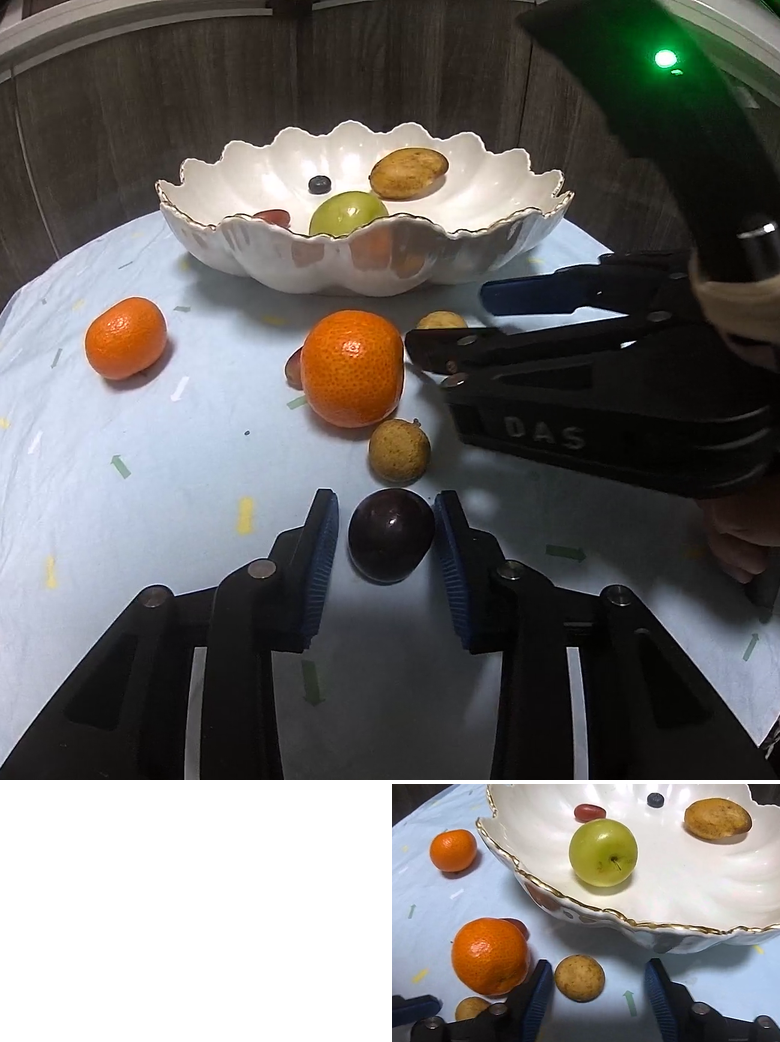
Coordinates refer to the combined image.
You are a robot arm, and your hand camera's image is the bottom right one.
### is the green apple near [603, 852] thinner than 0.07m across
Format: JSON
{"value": true}

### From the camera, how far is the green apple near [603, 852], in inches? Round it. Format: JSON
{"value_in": 6}

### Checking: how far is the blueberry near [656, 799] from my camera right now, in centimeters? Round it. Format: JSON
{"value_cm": 26}

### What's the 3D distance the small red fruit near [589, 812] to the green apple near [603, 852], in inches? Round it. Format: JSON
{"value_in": 4}

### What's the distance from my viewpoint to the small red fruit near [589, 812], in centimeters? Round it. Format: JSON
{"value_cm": 22}

